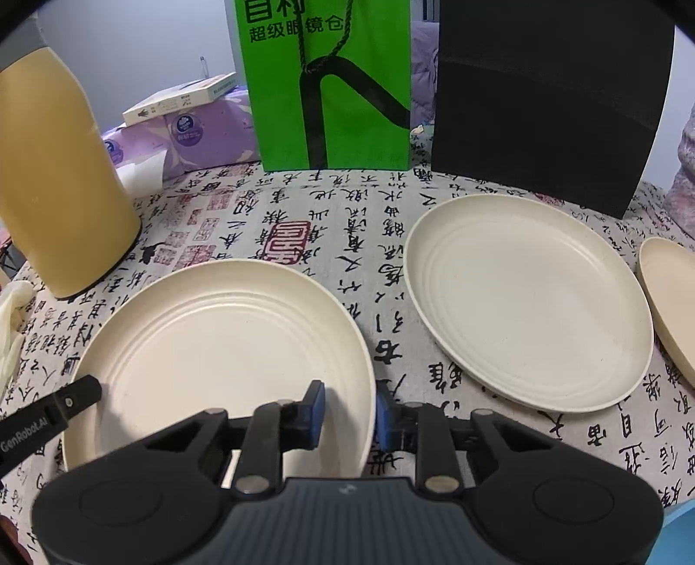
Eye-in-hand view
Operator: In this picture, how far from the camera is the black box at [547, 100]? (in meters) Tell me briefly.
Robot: Somewhere near 0.228 meters.
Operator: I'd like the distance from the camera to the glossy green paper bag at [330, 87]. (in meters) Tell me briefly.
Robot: That's 0.277 meters.
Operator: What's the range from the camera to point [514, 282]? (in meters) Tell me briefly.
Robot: About 0.230 meters from the camera.
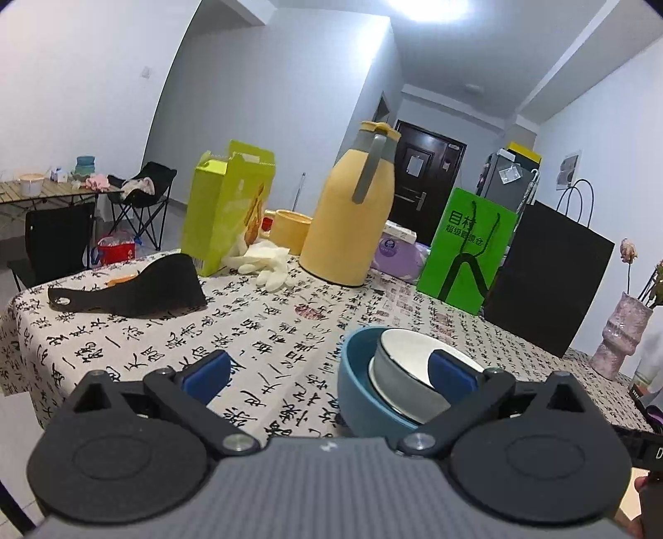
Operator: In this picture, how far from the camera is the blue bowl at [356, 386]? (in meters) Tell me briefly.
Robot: Somewhere near 0.208 meters.
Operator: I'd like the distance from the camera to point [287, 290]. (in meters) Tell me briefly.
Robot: That's 0.507 meters.
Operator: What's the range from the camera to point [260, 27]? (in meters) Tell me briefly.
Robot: About 2.753 meters from the camera.
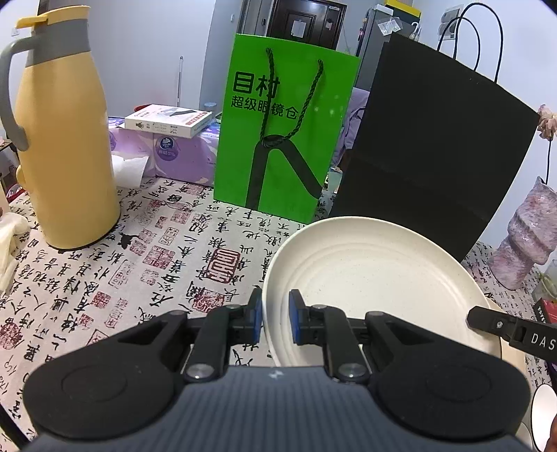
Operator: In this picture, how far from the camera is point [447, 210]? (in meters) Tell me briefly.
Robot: Somewhere near 0.348 meters.
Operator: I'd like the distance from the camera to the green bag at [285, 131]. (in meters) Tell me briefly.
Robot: That's 0.359 meters.
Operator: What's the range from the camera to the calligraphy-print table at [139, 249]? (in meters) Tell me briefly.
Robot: About 0.322 meters from the camera.
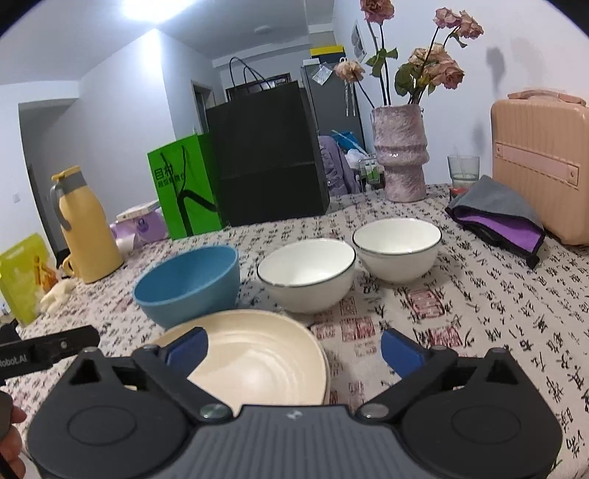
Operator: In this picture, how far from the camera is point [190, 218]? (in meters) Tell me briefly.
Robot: Somewhere near 0.736 meters.
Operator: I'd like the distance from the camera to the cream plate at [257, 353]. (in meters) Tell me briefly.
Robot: That's 0.264 meters.
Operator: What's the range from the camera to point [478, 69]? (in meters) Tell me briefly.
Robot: About 0.545 meters from the camera.
